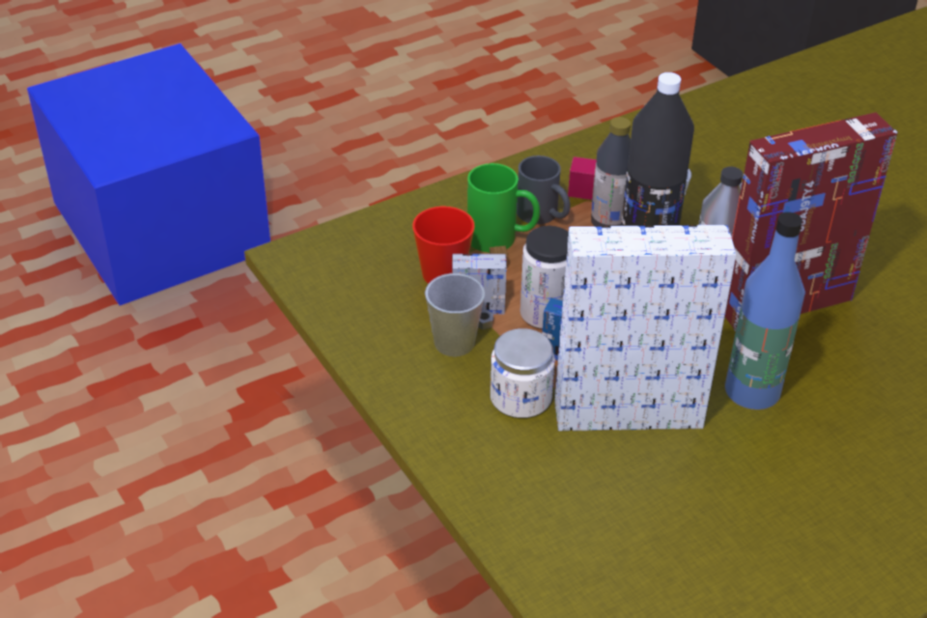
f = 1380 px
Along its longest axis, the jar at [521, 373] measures 0.12 meters.
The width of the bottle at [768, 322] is 0.07 meters.
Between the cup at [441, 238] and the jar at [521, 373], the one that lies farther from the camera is the cup.
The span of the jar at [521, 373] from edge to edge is 0.08 meters.
